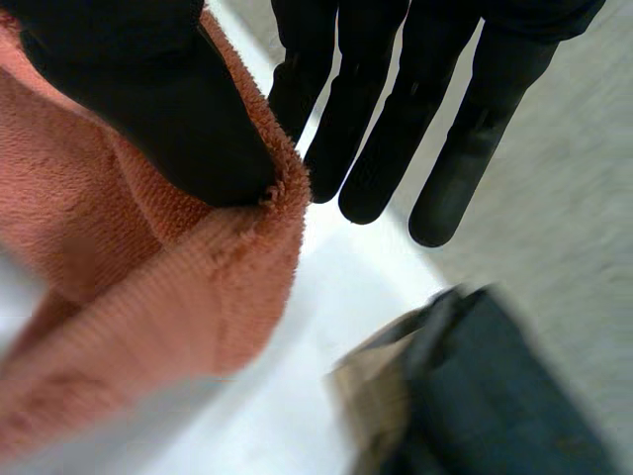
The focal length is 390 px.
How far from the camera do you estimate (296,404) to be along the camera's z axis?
26.3cm

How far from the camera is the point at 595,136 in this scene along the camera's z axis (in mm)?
530

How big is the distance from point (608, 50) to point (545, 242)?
0.878ft

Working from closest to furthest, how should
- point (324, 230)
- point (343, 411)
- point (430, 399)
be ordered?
point (430, 399), point (343, 411), point (324, 230)

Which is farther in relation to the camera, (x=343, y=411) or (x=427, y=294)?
(x=427, y=294)

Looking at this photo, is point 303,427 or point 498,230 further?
point 498,230

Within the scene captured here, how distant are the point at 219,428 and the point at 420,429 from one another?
118mm

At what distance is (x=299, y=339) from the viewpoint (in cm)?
30.2

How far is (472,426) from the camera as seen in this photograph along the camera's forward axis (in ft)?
0.720

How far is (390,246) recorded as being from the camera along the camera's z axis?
57.2 centimetres

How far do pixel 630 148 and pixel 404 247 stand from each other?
0.329 m

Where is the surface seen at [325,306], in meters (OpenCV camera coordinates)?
(0.012, 0.066, 0.357)

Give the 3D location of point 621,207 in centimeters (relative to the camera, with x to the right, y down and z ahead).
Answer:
(43.1, -3.8, 53.9)

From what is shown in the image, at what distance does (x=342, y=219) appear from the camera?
1.651 ft

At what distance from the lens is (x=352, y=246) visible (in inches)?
18.72

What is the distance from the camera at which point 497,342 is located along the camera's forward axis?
0.925 ft

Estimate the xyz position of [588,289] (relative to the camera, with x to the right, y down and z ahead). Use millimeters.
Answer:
(415, 83, 581)

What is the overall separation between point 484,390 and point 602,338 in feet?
1.607

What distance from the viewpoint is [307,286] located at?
0.352 meters

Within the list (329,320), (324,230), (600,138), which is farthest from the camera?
(600,138)

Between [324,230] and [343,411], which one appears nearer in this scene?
[343,411]

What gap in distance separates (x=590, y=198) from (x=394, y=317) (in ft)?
1.157

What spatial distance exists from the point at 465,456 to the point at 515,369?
0.084 m
